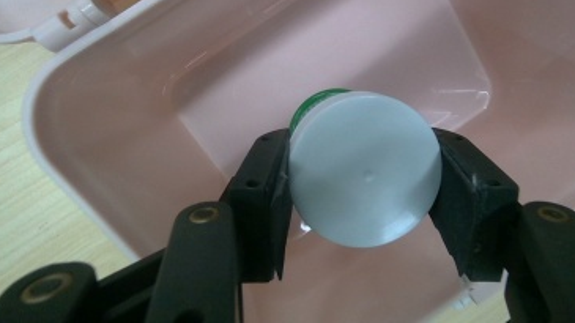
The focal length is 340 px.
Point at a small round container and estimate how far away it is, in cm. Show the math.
Pixel: (364, 153)
Edges: (364, 92), (364, 246)
Span in pixels = 246 - 92 = 154 px
Physical span ≈ 4.0 cm
Distance from the camera = focal length · physical span / span in pixels = 340 · 4.0 / 154 = 8.8 cm
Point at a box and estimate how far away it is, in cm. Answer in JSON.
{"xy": [503, 35], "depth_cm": 21.9}
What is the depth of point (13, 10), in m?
0.114
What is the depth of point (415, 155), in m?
0.088
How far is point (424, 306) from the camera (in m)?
0.147
